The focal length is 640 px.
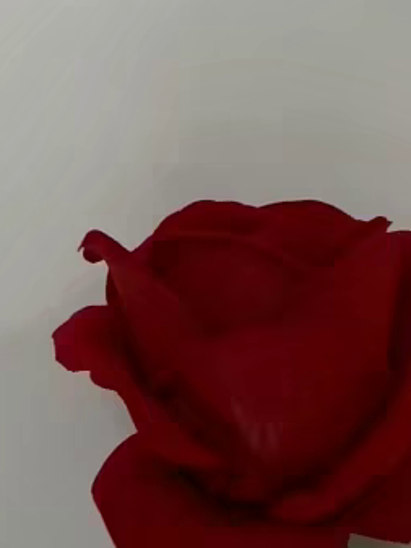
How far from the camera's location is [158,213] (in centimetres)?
18.5

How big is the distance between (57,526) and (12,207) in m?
0.088

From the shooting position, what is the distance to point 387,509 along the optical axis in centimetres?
16.2

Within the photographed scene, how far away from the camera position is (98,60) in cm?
19.0

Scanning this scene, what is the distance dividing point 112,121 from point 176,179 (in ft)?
0.083

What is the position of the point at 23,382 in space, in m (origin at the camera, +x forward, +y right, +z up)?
(0.178, -0.049, -0.030)

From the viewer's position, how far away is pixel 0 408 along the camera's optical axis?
6.98 inches

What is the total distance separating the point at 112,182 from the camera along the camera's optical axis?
186 millimetres

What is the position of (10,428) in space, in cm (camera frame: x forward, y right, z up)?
(17.7, -5.2, -4.2)

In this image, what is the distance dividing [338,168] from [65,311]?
3.53 inches

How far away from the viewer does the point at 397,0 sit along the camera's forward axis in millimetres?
196

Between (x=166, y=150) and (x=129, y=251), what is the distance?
0.032 meters

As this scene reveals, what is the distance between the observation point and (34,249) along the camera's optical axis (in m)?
0.183

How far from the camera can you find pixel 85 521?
175 mm

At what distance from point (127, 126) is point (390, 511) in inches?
5.08

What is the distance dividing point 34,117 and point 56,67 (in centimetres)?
1.6

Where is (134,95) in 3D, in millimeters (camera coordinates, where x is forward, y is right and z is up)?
(189, -21, 53)

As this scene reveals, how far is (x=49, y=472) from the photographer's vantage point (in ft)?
0.577
